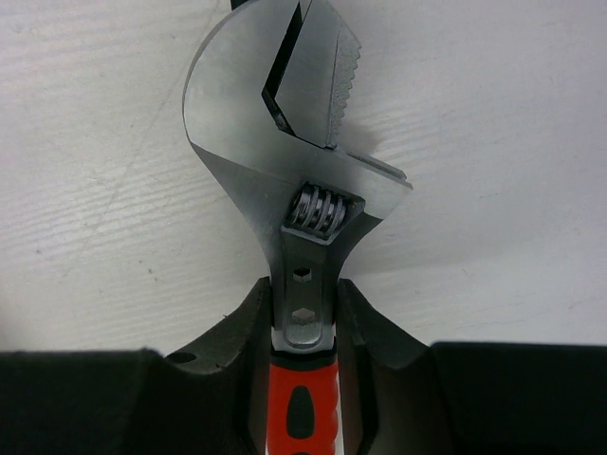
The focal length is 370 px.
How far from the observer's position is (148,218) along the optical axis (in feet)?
0.47

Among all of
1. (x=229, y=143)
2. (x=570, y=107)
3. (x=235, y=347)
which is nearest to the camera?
(x=235, y=347)

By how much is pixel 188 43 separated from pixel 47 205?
82mm

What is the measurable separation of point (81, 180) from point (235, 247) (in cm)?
6.1

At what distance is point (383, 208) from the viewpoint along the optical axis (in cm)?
11.5

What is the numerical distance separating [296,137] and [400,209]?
0.196 ft

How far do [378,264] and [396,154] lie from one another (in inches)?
1.86

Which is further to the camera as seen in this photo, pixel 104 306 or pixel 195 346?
pixel 104 306

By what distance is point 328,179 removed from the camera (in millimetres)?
108

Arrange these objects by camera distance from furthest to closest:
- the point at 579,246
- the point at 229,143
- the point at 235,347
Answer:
the point at 579,246
the point at 229,143
the point at 235,347

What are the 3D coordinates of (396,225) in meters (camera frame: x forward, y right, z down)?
(0.147, 0.035, -0.002)

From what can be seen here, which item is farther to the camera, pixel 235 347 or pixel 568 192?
pixel 568 192

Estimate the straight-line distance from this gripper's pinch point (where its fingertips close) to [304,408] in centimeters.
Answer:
4.9

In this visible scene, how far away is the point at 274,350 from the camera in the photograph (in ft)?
0.46

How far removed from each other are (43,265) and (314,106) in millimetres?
131

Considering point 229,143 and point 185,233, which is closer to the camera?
point 229,143

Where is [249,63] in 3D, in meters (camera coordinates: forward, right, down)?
(0.093, -0.015, -0.042)

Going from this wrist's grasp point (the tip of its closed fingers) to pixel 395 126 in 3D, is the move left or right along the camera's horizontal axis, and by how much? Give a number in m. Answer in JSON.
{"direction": "right", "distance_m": 0.032}

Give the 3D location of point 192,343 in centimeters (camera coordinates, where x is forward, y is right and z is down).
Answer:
(8.5, -2.7, 2.6)

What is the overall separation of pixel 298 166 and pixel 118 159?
0.231 feet

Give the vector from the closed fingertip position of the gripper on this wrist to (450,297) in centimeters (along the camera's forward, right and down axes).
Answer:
(1.6, 6.5, 0.6)

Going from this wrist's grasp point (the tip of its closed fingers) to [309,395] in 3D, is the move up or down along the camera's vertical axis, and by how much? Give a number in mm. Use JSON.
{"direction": "down", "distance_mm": 44}

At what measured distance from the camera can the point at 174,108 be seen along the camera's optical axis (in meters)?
0.12

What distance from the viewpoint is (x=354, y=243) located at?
0.398 ft

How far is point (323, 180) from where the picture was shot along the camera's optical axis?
4.26 inches

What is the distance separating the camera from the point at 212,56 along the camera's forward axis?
9.2 cm

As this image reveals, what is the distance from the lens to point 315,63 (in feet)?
0.31
